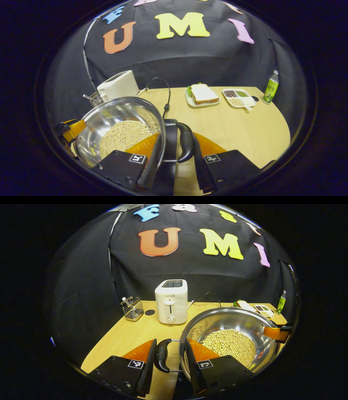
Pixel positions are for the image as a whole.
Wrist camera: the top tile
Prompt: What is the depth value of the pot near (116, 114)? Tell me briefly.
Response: Its depth is about 8.9 in.

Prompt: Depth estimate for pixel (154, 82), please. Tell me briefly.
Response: About 24.6 in.

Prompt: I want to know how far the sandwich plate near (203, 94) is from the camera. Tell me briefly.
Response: It's roughly 14.6 in from the lens.

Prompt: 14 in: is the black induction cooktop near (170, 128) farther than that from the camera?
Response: no

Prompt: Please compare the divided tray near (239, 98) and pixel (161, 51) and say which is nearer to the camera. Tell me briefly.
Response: Pretty sure it's the divided tray near (239, 98).

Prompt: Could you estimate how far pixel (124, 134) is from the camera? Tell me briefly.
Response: I'd estimate 7.5 in.

